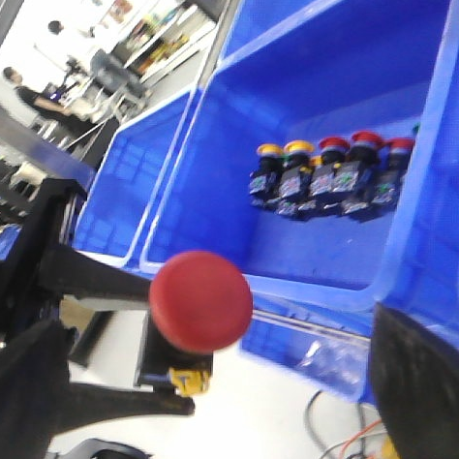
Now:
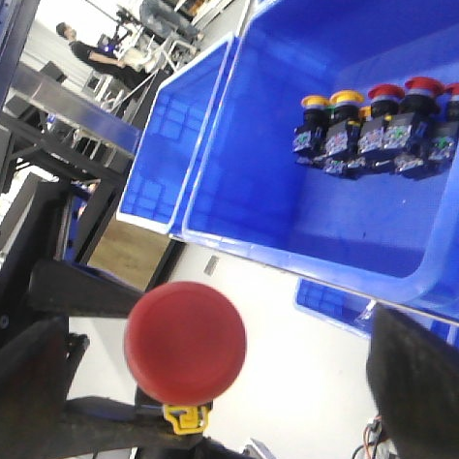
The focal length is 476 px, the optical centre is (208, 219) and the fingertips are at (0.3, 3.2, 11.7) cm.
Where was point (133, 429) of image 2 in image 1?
[136, 398]
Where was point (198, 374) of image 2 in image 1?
[215, 325]
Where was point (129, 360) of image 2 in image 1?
[154, 314]
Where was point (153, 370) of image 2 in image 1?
[178, 321]
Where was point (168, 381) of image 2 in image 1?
[191, 329]
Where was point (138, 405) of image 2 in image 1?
[140, 378]
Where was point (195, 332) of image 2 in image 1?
[213, 292]
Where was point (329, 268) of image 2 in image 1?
[292, 287]
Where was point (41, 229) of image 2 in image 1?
[46, 221]
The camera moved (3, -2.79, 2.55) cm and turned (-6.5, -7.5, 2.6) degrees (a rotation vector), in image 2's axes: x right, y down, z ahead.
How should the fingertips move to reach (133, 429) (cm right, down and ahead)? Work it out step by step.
Same point in image 1: (136, 398)
Lens distortion: small
Without the rotation = (136, 398) rotated by (6.5, 7.5, -2.6) degrees = (207, 339)
Disparity in y = 339 - 429 = -90 px
Pixels from centre = 339 - 219 = 120 px
Depth = (focal length · move down - pixels from centre · move ahead) / disparity = (476 · (-2.79) - 120 · 2.55) / (-90) = (-1328.04 - 306) / (-90) = -1634.04 / (-90) = 18.2 cm
Right of the camera = (x - centre x) · depth / focal length = (133 - 208) · 18.2 / 476 = -2.9 cm
Down from the camera = (y - centre y) · depth / focal length = (429 - 219) · 18.2 / 476 = 8.0 cm
From the fingertips = (right, down, depth) - fingertips = (-2.9, 8.0, 18.2) - (0.3, 3.2, 11.7) = (-3.2, 4.8, 6.5) cm
Between the fingers? no
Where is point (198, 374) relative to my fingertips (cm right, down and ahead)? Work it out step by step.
Same point in image 1: (215, 325)
Lens distortion: small
Without the rotation = (215, 325) rotated by (6.5, 7.5, -2.6) degrees = (281, 268)
Disparity in y = 268 - 374 = -106 px
Pixels from centre = 268 - 219 = 49 px
Depth = (focal length · move down - pixels from centre · move ahead) / disparity = (476 · (-2.79) - 49 · 2.55) / (-106) = (-1328.04 - 124.95) / (-106) = -1452.99 / (-106) = 13.7 cm
Right of the camera = (x - centre x) · depth / focal length = (198 - 208) · 13.7 / 476 = -0.3 cm
Down from the camera = (y - centre y) · depth / focal length = (374 - 219) · 13.7 / 476 = 4.5 cm
From the fingertips = (right, down, depth) - fingertips = (-0.3, 4.5, 13.7) - (0.3, 3.2, 11.7) = (-0.6, 1.3, 2.0) cm
Between the fingers? no
